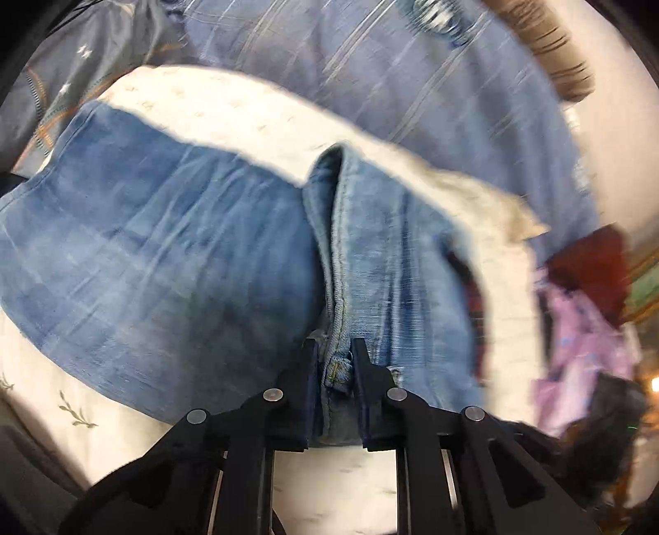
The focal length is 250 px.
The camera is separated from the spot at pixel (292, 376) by 8.8 centimetres.
